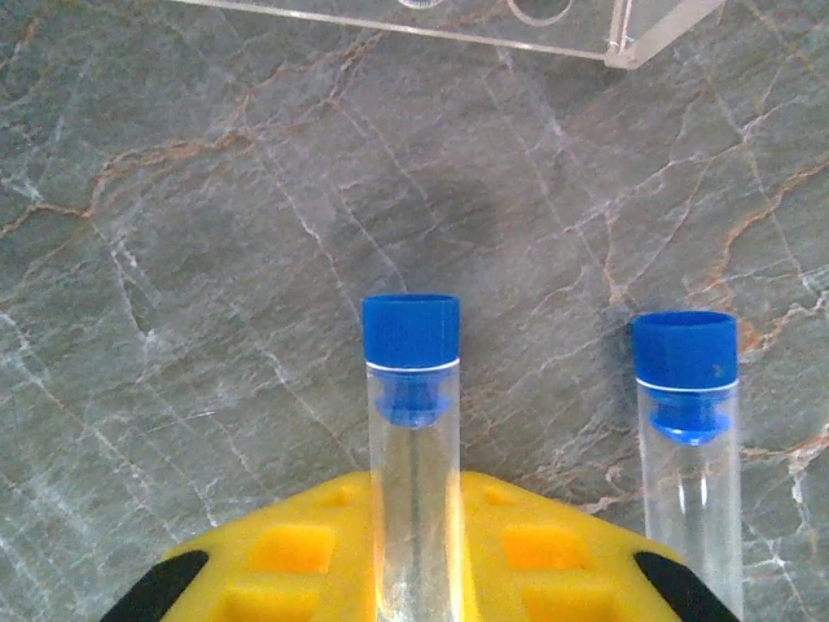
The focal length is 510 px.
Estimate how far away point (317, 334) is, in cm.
9.0
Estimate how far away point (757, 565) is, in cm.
9.8
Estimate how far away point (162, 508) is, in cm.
9.3
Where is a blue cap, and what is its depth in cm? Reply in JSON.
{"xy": [683, 349], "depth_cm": 8.1}
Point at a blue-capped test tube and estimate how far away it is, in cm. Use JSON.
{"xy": [409, 329], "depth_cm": 7.8}
